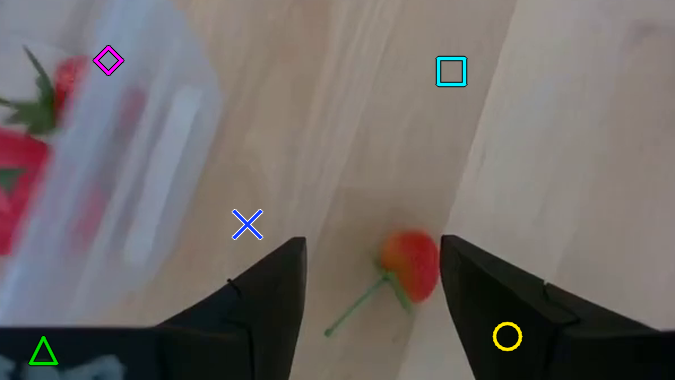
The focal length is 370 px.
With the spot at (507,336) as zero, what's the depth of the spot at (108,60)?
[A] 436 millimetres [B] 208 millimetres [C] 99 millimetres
[C] 99 millimetres

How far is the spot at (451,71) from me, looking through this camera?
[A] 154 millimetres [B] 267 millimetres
[A] 154 millimetres

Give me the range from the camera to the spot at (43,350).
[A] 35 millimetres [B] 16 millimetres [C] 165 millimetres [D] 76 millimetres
[A] 35 millimetres

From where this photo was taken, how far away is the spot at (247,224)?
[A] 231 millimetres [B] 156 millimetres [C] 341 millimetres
[B] 156 millimetres

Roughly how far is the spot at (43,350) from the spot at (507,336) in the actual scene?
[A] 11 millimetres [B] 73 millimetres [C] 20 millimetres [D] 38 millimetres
[B] 73 millimetres

